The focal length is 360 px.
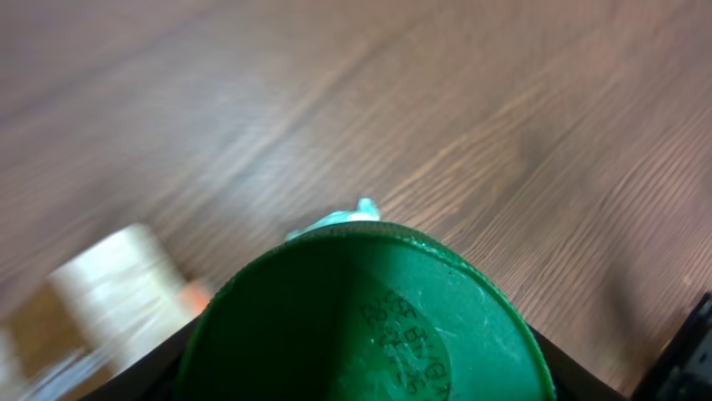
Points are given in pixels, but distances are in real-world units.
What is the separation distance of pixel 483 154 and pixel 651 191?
0.25 m

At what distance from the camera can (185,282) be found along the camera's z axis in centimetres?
27.1

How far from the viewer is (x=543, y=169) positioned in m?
0.39

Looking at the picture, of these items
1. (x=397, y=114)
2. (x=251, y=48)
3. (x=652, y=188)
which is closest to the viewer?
(x=251, y=48)

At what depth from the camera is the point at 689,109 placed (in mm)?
469

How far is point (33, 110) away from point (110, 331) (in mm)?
166

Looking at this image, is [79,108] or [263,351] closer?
[263,351]

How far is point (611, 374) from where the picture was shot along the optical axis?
40.9cm

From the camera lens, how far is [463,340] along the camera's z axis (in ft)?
0.22

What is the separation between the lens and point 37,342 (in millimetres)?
209

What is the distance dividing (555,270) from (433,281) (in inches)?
15.02

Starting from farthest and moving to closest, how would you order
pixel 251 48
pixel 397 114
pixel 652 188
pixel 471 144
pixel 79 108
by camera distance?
pixel 652 188
pixel 471 144
pixel 397 114
pixel 251 48
pixel 79 108

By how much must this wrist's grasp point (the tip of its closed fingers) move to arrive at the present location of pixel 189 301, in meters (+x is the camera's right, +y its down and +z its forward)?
(-0.113, 0.033, 0.146)

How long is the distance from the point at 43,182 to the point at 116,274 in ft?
0.35

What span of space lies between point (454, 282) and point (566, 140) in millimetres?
405

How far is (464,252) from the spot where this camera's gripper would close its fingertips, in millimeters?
276

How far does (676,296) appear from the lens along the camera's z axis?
1.472ft

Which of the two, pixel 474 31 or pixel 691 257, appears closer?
pixel 474 31

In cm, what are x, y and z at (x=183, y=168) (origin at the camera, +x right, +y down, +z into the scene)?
(-13.4, -2.5, 27.4)

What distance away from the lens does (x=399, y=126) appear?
13.15 inches

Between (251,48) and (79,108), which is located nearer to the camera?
(79,108)

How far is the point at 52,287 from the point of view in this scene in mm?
244

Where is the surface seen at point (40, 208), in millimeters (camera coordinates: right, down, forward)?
(-218, 5, 245)

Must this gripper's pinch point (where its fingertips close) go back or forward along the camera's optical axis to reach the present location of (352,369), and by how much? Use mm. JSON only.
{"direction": "back", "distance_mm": 25}

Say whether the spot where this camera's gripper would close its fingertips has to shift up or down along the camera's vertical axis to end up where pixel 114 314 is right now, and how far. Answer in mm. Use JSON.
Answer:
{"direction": "down", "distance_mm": 29}

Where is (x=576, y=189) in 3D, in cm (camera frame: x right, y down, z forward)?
(24.4, -1.3, 40.2)

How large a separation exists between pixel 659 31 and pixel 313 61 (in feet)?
1.50
